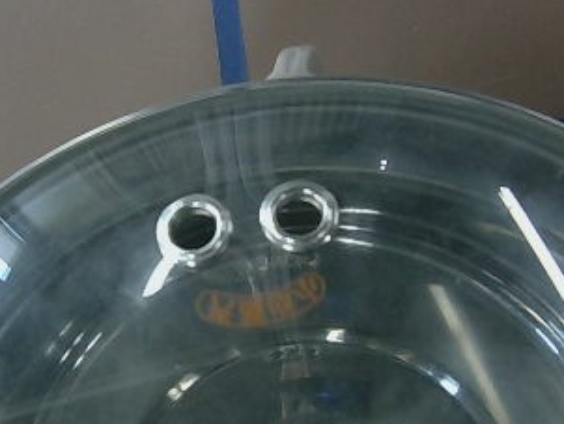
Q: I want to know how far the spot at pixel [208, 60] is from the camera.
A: ~33.7 centimetres
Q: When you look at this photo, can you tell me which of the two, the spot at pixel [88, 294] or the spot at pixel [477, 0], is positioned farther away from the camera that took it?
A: the spot at pixel [477, 0]
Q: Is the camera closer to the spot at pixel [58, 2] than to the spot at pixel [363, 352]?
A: no
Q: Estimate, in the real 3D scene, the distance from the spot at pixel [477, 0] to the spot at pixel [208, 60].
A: ~10.3 centimetres
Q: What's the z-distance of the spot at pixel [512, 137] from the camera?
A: ~19.6 centimetres
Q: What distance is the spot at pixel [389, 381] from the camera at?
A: ~21.9 centimetres
